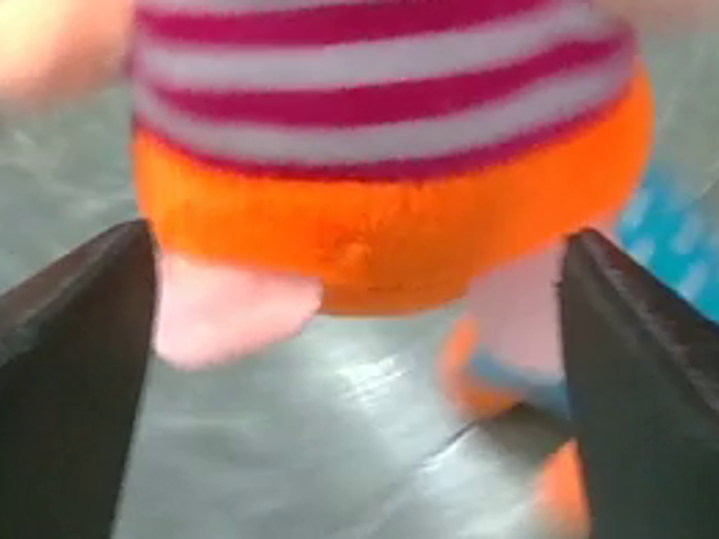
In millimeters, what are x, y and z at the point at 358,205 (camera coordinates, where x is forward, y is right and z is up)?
(160, 0, 10)

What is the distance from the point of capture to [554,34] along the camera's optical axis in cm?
15.5

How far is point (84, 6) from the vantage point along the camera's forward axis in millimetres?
164

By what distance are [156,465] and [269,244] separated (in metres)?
0.28

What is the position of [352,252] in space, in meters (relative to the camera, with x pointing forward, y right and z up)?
(0.163, -0.001, 0.003)

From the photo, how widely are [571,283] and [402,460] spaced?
273mm

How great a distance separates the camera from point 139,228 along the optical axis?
0.487 feet

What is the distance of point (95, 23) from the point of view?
16.4 cm

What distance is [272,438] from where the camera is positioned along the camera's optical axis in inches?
16.47

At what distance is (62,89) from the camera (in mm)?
170

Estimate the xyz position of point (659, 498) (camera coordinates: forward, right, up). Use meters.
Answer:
(0.096, 0.026, -0.019)

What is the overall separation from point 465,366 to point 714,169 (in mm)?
149

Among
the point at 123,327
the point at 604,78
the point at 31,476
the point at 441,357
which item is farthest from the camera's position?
the point at 441,357

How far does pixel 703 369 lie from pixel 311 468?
325 millimetres

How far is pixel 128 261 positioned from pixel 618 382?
0.06m

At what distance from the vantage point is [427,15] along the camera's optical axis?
149 millimetres

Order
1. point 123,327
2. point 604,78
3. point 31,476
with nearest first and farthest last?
point 31,476
point 123,327
point 604,78

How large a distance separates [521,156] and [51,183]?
379 millimetres

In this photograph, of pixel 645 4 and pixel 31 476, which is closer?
pixel 31 476

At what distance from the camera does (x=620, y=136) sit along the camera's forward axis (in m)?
0.17

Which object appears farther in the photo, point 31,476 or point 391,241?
point 391,241

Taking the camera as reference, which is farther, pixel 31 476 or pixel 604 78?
pixel 604 78

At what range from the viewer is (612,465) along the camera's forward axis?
11.6 cm
